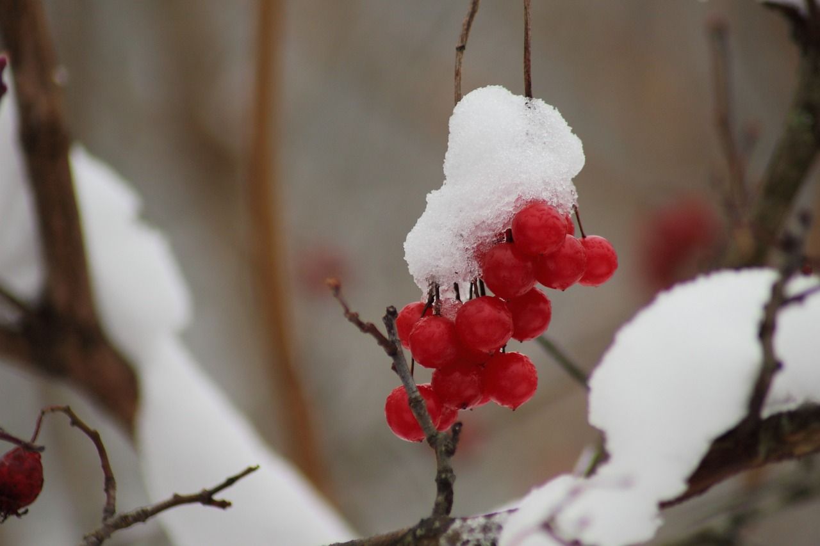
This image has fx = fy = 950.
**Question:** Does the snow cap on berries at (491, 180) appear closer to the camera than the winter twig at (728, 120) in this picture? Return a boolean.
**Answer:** True

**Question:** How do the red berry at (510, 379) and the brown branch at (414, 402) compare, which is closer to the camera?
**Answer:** The brown branch

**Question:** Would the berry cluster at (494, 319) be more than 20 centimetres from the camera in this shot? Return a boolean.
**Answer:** False

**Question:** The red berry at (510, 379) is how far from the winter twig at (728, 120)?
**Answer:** 13.1 centimetres

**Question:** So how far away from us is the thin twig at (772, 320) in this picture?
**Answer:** 16.2 centimetres

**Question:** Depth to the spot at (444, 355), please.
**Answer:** 16.4 centimetres

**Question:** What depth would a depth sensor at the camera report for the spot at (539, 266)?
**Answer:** 16.3 centimetres

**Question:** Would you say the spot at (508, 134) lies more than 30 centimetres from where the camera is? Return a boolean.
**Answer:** False

